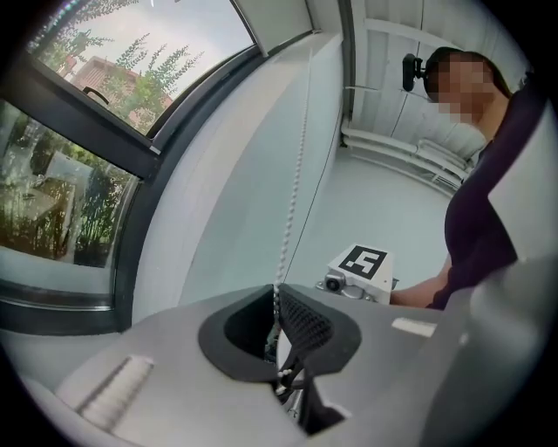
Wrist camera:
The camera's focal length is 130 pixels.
**Question:** Which of the spot at (167, 143) and the spot at (340, 131) is at the greater distance from the camera?
A. the spot at (167, 143)
B. the spot at (340, 131)
**Answer:** B

**Question:** What depth would a depth sensor at the camera report for the spot at (157, 186)?
A. 0.271 m
B. 0.416 m
**Answer:** A

**Question:** I'd like the distance from the camera to the spot at (313, 244).
A. 0.507 m
B. 2.873 m
C. 1.611 m
D. 0.903 m
**Answer:** C

**Question:** Which is at less depth: the spot at (261, 201) or the spot at (260, 129)?
A. the spot at (260, 129)
B. the spot at (261, 201)
**Answer:** A

**Question:** How far does the spot at (340, 131) sit from the spot at (157, 186)?
A. 3.233 m
B. 1.969 m
**Answer:** B

**Question:** the spot at (283, 163) further than 0.2 m from cam
A. Yes
B. No
**Answer:** A

